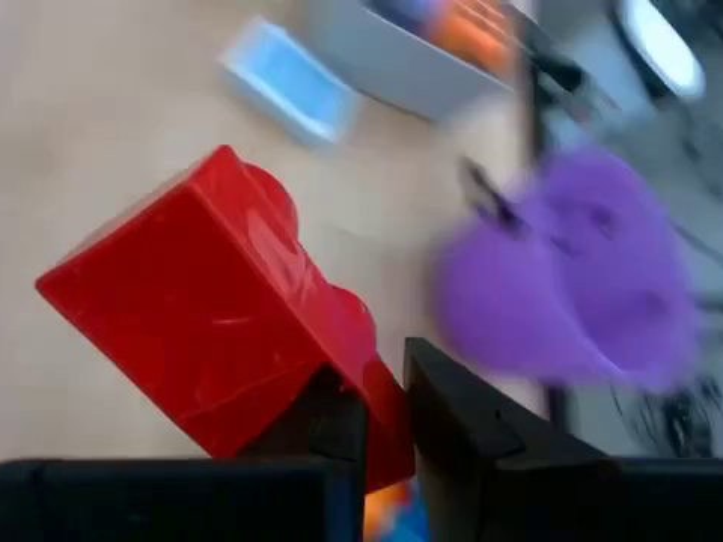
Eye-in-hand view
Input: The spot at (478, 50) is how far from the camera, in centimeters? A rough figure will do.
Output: 44
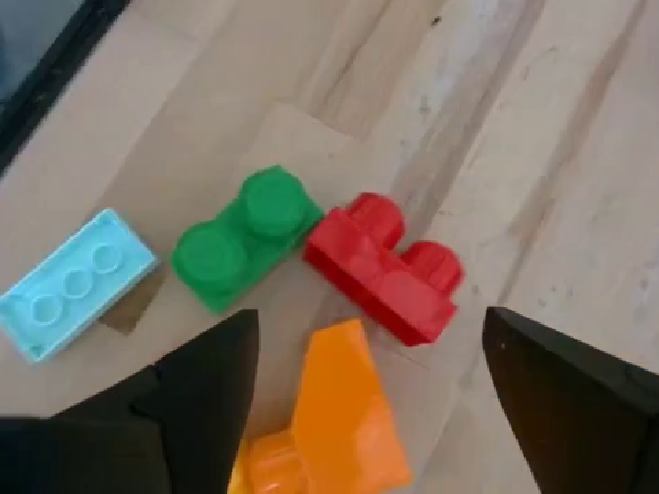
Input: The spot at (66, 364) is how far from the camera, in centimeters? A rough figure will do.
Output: 19
